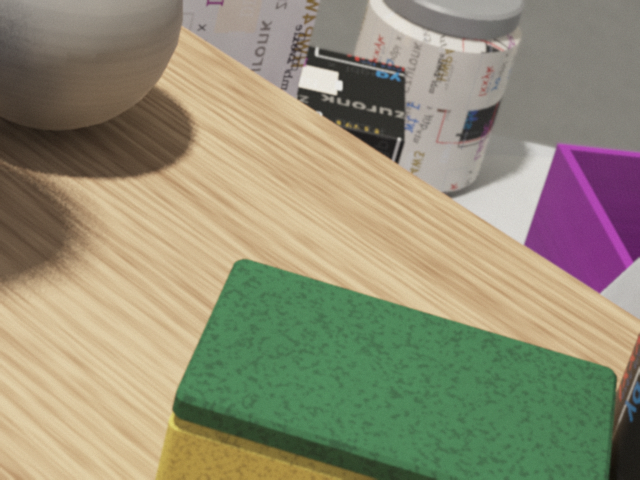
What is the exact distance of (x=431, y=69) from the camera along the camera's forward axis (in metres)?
1.037

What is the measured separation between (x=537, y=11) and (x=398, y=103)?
236.5 centimetres

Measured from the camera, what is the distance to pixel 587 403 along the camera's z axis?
1.300ft

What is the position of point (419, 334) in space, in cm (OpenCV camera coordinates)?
(2.1, 2.0, 40.4)

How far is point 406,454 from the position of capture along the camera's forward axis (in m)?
0.367

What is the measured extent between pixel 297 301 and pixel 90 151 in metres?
0.131

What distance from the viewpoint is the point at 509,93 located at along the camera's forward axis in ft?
9.644

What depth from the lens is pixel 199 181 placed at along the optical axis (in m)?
0.515

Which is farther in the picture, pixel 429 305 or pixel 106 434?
pixel 429 305

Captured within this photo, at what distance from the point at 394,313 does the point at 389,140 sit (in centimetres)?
47.9

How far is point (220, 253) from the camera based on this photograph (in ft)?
1.599

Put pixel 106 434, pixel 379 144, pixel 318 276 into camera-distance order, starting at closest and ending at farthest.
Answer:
pixel 106 434
pixel 318 276
pixel 379 144

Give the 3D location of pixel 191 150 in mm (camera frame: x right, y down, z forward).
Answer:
(-35, -25, 528)

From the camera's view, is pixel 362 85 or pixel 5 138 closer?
pixel 5 138

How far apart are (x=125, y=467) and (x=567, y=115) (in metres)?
2.559

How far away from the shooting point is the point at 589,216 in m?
0.865

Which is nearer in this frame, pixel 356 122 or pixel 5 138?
pixel 5 138

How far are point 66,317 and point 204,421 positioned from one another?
0.090 meters

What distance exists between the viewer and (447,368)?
39.5 cm

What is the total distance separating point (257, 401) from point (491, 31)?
2.255 ft

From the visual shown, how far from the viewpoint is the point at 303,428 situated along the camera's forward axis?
1.204 feet

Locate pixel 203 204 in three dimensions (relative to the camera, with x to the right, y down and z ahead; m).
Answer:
(-0.031, -0.009, 0.506)

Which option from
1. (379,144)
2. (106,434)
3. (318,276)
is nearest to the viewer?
(106,434)
